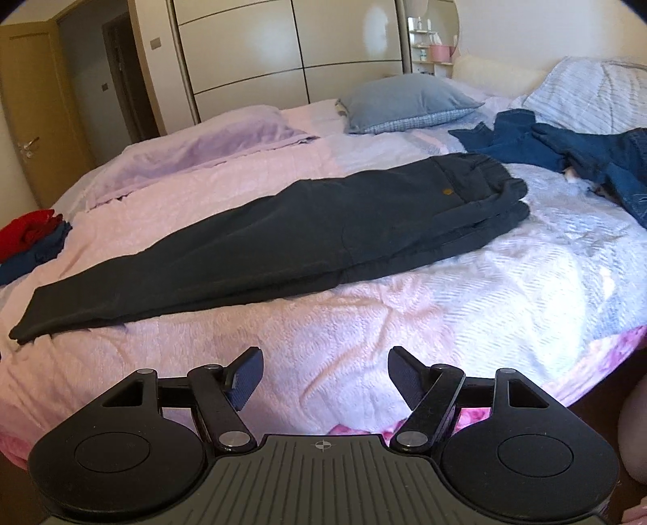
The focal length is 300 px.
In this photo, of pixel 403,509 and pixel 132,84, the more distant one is pixel 132,84.
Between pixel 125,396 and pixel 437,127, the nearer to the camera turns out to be pixel 125,396.
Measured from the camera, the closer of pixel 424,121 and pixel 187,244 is pixel 187,244.
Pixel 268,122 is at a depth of 80.3 cm.
